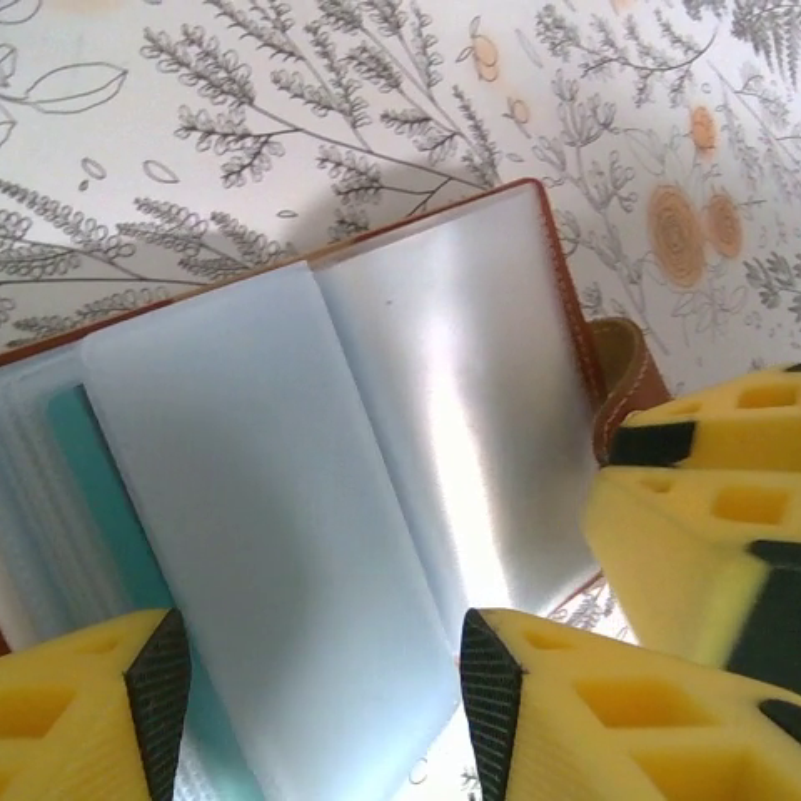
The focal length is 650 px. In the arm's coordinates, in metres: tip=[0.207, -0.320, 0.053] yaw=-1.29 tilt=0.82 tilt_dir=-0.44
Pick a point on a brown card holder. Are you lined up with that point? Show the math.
Brown card holder: pixel (616, 366)
Spot straight below the gripper: (275, 624)
Gap right in the image ≈ 0.095 m
Gap up in the image ≈ 0.051 m
Image right, in the arm's axes = (cos(yaw), sin(yaw)) = (cos(-1.29), sin(-1.29)) = (0.277, -0.961)
Image up, in the arm's axes = (-sin(yaw), cos(yaw)) = (0.961, 0.277)
Move = gap right × image right + gap up × image up = 0.095 × (0.277, -0.961) + 0.051 × (0.961, 0.277) = (0.075, -0.077) m
New position = tip + move = (0.207, -0.320) + (0.075, -0.077) = (0.282, -0.397) m
Distance to move = √(0.075² + (-0.077)²) = 0.107 m
Lined up (within 0.02 m)? 0.107 ≥ 0.02, so no
